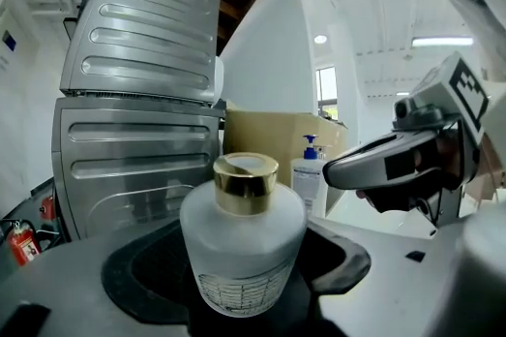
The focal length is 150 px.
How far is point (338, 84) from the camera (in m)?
1.471
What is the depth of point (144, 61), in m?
0.333
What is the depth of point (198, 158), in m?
0.479
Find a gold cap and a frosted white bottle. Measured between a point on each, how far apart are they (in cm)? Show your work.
Gold cap: pixel (245, 176), depth ≈ 6.7 cm
Frosted white bottle: pixel (242, 221), depth ≈ 6.6 cm
Gap across the image ≈ 2.2 cm
Depth gap = 6.7 − 6.6 = 0.1 cm
Distance = √(gap across the image² + depth gap²) = √(2.2² + 0.1²) = 2.2 cm
